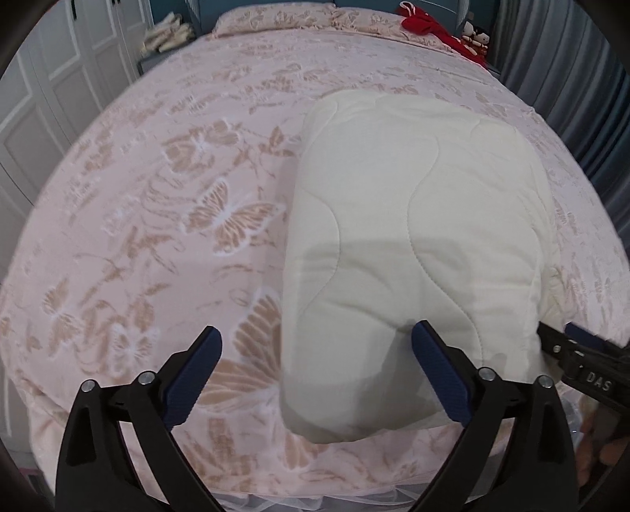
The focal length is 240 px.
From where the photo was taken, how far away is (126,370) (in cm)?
16.3

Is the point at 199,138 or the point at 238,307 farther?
the point at 199,138

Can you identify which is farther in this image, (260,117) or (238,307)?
(260,117)

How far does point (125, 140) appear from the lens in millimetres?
347

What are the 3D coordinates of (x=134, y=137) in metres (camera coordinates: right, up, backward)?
(-0.370, 0.242, -0.348)

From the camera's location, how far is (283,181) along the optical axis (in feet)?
0.913

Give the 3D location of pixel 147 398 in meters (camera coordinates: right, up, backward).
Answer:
(-0.053, -0.045, -0.053)

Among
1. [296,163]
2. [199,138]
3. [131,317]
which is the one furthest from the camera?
[199,138]

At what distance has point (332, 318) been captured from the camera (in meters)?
0.130

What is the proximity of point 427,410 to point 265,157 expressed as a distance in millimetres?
323

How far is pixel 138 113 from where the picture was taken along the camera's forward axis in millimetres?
409

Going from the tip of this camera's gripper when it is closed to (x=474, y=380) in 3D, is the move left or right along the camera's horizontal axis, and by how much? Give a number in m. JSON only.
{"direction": "right", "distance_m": 0.057}

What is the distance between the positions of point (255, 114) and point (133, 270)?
0.317 metres

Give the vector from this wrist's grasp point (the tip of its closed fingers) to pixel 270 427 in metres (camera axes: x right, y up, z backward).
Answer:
(-0.035, -0.103, -0.026)

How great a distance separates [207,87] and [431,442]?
29.39 inches

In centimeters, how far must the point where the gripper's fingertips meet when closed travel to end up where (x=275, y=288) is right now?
9.2

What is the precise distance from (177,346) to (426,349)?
0.198 m

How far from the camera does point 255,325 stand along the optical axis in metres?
0.198

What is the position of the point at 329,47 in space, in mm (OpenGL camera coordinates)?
(53, 755, -636)

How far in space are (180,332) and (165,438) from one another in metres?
0.173

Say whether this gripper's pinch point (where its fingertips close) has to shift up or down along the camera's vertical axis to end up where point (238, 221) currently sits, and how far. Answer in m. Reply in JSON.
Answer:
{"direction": "up", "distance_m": 0.071}

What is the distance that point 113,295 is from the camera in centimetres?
20.0

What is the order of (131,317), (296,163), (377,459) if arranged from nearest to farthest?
(377,459) < (131,317) < (296,163)

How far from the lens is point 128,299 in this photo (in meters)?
0.200

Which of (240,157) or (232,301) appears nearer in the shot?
(232,301)

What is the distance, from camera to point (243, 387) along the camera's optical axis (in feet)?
0.563

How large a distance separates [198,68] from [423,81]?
709 millimetres
